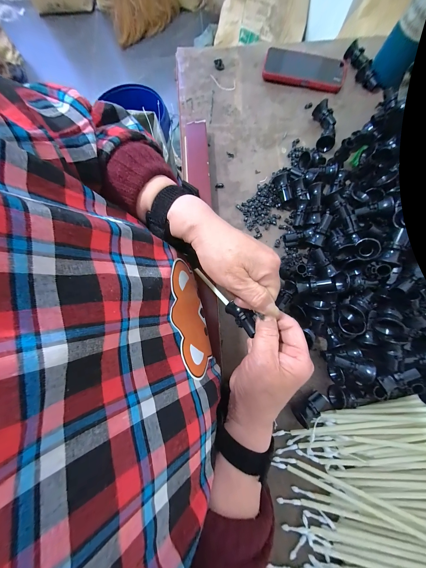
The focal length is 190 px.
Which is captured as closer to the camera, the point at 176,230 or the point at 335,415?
the point at 176,230

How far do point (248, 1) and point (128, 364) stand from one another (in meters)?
1.766

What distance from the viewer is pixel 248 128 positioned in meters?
0.381

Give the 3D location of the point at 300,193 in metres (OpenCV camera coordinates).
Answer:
(0.149, -0.154, 0.327)

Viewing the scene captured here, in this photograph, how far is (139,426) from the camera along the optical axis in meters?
0.134

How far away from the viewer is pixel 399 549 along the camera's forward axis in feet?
0.724

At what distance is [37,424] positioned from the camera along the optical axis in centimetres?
9.4

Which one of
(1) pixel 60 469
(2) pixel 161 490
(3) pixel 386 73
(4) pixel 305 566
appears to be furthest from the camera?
(3) pixel 386 73

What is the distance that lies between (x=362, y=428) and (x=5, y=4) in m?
2.874

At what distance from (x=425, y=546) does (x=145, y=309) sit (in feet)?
1.332

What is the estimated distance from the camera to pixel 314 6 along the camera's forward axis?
3.977 feet

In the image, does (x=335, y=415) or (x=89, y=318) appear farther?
(x=335, y=415)

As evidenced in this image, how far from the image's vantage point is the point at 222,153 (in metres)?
0.373

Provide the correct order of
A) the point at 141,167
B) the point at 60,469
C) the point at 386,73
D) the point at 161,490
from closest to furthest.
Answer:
the point at 60,469 → the point at 161,490 → the point at 141,167 → the point at 386,73

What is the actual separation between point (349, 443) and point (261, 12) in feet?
5.896

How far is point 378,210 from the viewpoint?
0.286m

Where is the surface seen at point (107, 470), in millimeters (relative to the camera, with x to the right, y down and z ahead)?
(-62, 110, 112)

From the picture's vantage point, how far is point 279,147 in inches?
14.74

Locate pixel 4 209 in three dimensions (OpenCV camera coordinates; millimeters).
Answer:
(-105, -37, 96)

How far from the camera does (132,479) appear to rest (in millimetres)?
118

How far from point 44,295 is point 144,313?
0.068 metres

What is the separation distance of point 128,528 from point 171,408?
0.062m

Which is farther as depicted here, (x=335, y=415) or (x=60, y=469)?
(x=335, y=415)
